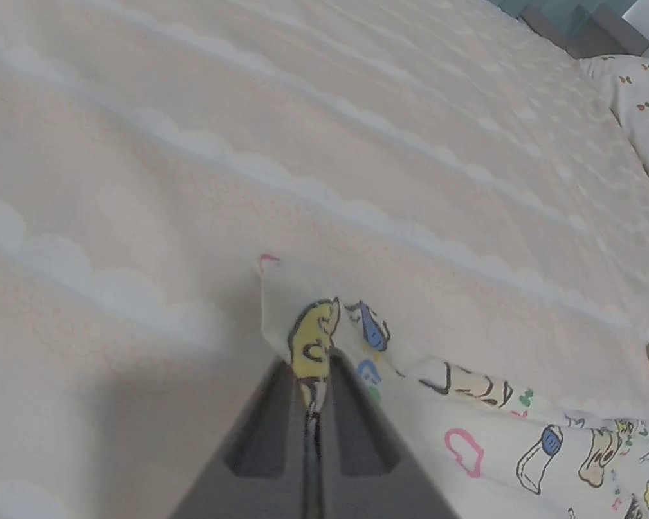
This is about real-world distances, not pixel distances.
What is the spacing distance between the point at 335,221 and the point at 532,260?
14.7cm

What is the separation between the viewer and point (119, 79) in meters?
0.133

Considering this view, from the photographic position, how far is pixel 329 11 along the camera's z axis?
0.246m

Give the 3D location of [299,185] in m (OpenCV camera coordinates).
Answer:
(-0.012, -0.034, 0.154)

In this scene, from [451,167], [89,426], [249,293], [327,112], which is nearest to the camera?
[89,426]

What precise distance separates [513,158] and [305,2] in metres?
0.234

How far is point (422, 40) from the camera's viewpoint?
303 millimetres

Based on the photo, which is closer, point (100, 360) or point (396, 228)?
point (100, 360)

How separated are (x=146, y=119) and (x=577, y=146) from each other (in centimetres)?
50.2

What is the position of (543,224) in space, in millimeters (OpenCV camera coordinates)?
(170, -20, 234)

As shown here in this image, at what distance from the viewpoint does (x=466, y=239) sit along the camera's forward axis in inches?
7.39

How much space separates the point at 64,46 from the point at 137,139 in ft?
0.268

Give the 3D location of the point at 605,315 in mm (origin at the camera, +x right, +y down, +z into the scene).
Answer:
(221, 56, 225)

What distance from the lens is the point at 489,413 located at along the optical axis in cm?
12.5

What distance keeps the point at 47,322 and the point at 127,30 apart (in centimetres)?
16.7

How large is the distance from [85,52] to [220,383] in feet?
0.575

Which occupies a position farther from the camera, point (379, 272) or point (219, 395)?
point (379, 272)

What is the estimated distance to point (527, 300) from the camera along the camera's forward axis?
0.619 feet

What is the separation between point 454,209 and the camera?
0.638ft

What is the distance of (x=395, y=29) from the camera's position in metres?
0.286

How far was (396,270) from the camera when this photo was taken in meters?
0.158

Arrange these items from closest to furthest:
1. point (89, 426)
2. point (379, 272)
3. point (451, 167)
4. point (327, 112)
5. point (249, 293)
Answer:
point (89, 426) < point (249, 293) < point (379, 272) < point (327, 112) < point (451, 167)

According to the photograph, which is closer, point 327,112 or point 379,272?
point 379,272
